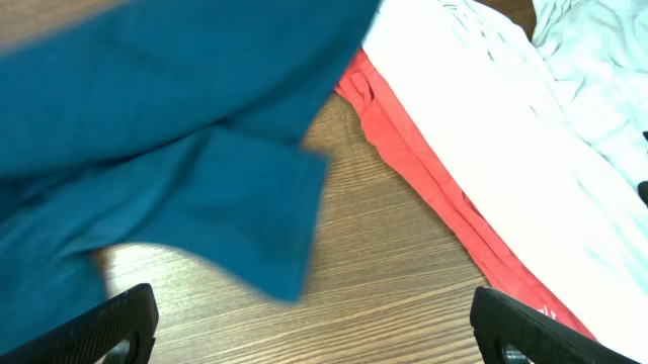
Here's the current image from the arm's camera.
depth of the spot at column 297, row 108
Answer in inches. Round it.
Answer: 14
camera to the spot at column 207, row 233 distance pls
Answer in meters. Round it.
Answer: 0.35
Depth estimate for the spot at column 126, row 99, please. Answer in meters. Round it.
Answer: 0.35
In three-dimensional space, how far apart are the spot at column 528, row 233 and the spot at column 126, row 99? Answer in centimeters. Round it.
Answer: 42
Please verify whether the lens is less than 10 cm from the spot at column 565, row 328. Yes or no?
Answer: yes
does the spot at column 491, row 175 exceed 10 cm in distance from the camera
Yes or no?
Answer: yes
